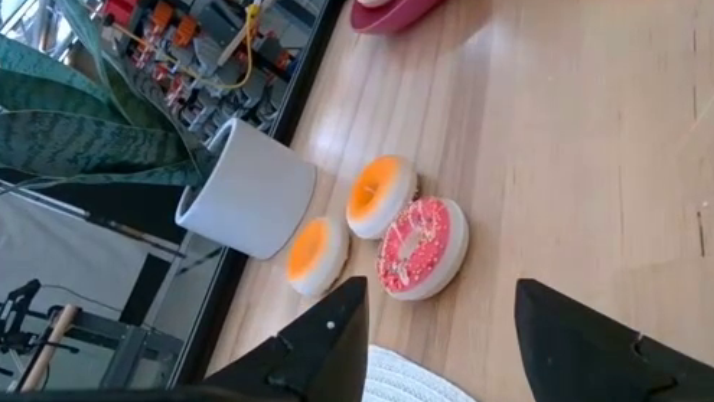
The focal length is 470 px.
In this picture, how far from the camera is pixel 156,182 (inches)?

14.0 inches.

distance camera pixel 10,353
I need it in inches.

89.1 inches.

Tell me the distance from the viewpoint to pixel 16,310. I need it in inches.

92.8 inches.

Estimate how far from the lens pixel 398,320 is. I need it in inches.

8.3 inches.

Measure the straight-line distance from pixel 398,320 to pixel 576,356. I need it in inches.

5.6 inches.

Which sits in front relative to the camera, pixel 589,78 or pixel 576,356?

Pixel 576,356.

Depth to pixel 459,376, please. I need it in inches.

6.5 inches.

